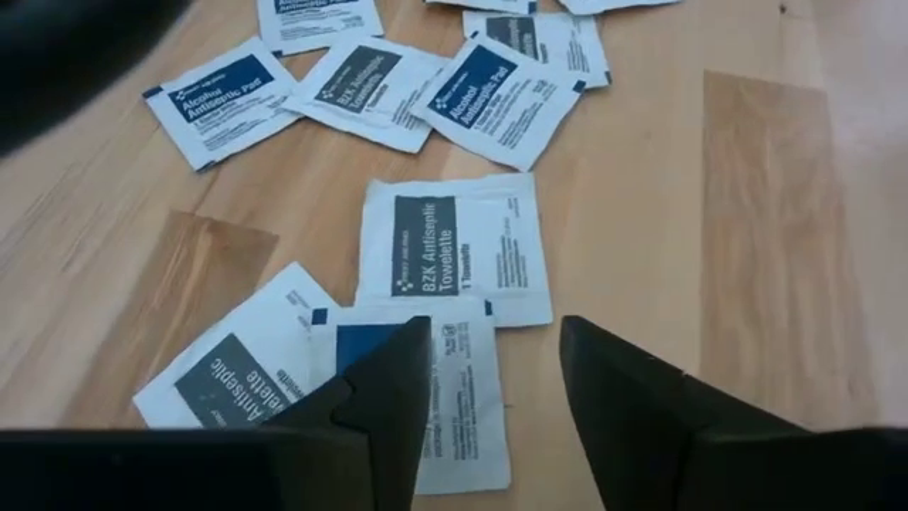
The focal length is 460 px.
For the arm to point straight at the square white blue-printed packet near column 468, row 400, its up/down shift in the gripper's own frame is two centimetres down.
